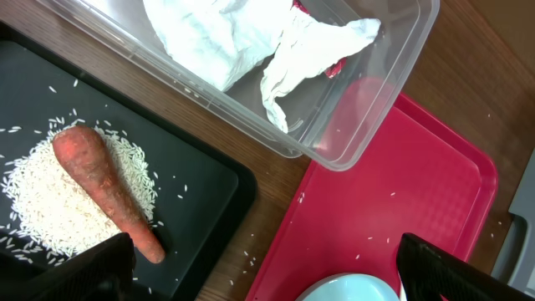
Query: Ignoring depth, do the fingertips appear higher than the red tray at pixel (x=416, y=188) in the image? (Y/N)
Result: N
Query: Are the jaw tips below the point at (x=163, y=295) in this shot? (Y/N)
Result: N
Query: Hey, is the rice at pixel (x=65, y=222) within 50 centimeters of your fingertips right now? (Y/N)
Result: Y
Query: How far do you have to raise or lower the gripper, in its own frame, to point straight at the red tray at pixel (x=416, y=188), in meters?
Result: down 0.14 meters
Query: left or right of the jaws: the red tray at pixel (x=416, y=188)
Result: right
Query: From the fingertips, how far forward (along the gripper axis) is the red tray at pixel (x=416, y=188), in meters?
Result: 0.24 meters
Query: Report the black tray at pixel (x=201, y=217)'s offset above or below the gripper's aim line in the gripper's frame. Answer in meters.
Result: down 0.12 meters
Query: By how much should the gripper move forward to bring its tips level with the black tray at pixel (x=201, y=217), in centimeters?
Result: 16 centimeters
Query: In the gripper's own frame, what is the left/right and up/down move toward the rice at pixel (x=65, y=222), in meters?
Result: left 0.19 meters; down 0.10 meters
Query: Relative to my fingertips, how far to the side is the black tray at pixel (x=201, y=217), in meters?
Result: left 0.07 meters
